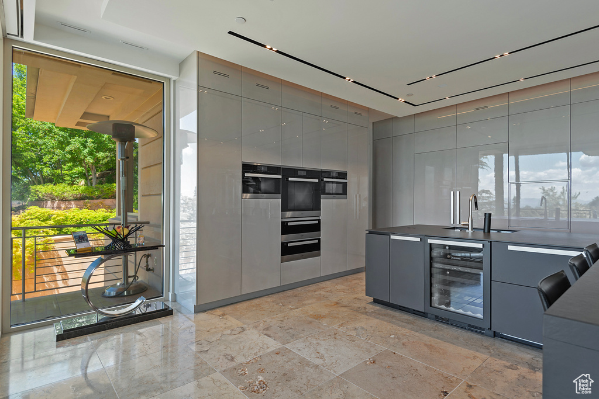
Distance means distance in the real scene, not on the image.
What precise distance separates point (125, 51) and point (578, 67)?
499cm

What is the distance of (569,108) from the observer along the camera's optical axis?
13.2 ft

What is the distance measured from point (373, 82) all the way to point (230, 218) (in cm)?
243

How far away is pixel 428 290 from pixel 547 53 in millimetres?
2632

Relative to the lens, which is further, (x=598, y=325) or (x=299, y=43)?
(x=299, y=43)

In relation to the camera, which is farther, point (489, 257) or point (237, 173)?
point (237, 173)

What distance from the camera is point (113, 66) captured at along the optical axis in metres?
3.50

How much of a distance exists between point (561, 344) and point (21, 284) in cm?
398

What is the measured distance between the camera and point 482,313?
2867 mm

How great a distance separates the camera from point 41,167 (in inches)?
121

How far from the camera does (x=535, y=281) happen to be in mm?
2541

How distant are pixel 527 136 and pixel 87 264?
570 cm

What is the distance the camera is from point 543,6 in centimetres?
238

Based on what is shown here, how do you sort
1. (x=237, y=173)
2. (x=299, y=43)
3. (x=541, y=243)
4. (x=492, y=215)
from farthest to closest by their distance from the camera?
(x=492, y=215) > (x=237, y=173) > (x=299, y=43) > (x=541, y=243)

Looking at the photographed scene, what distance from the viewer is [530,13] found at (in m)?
2.46

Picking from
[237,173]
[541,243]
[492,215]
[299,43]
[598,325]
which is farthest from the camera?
[492,215]

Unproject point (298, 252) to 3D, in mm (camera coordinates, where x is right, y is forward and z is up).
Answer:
(-12, 4453, -748)

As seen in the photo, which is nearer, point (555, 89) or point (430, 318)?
point (430, 318)

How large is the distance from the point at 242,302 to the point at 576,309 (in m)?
3.51

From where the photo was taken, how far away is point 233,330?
3.00m

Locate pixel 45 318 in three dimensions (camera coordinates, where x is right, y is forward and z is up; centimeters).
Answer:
(-249, 311, -117)

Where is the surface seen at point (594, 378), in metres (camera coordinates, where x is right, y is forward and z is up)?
(0.62, 0.66, -0.37)

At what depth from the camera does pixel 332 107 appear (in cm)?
492
